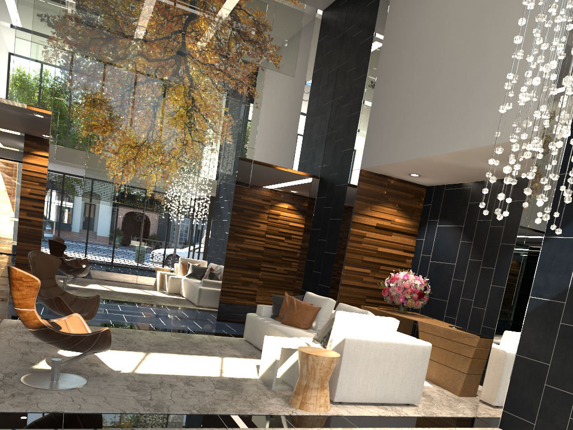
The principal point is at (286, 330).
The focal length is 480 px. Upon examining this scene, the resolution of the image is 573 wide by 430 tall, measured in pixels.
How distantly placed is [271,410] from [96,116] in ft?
15.5

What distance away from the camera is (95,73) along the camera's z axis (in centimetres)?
617

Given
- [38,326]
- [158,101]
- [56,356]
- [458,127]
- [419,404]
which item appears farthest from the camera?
[158,101]

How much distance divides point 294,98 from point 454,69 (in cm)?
321

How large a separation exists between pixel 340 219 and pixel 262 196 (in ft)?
13.1

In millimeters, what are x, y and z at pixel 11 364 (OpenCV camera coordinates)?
(-2402, 295, 4214)

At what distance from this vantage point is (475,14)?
5460 mm

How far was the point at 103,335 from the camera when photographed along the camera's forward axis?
3827 mm

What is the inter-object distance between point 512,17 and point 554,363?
359 cm

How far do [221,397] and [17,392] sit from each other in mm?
1579

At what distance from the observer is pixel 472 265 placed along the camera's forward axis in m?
6.91

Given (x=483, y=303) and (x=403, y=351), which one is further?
(x=483, y=303)

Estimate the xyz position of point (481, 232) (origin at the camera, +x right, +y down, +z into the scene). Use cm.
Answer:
(275, -139, 680)

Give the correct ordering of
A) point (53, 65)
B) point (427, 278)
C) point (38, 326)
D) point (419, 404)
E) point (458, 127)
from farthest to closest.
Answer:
point (427, 278) → point (53, 65) → point (458, 127) → point (419, 404) → point (38, 326)

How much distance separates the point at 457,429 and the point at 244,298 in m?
7.87

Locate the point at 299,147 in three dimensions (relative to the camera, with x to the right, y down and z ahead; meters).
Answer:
(0.23, -3.19, 8.40)

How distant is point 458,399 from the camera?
220 inches

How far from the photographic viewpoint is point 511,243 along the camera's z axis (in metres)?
6.32

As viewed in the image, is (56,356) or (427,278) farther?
(427,278)

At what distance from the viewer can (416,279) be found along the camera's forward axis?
23.4 feet

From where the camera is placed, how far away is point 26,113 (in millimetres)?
7371

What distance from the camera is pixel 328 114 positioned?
27.8 feet

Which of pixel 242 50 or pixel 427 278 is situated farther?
pixel 427 278
